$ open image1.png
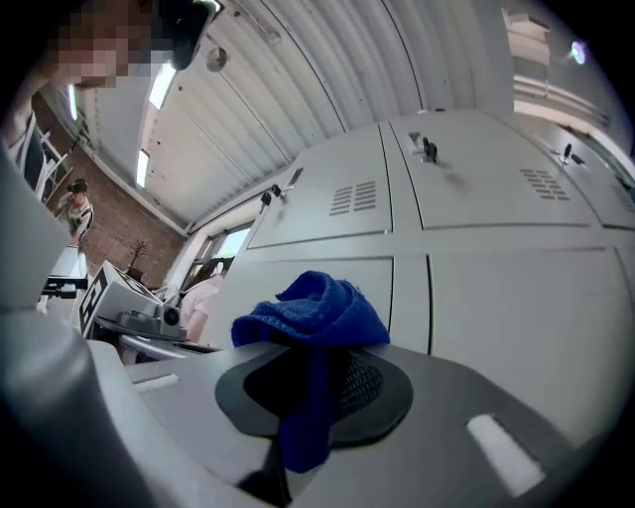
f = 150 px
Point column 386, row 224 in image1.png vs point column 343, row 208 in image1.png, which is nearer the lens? point column 386, row 224 in image1.png
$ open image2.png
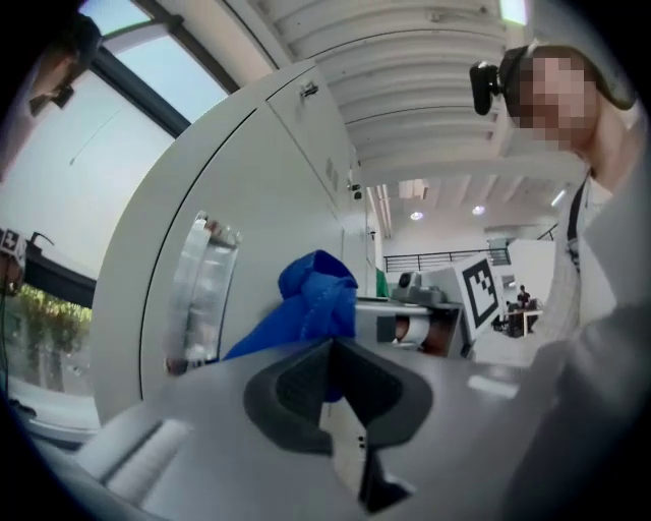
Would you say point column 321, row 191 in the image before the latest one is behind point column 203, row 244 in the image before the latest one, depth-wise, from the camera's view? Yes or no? no
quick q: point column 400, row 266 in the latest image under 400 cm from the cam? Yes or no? no
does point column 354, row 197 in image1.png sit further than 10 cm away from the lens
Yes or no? yes
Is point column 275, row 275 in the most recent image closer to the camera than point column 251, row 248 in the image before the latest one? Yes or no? yes
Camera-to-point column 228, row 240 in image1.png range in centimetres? 236 cm
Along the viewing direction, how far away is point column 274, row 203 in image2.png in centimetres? 17 cm
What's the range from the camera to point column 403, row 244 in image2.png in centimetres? 582 cm
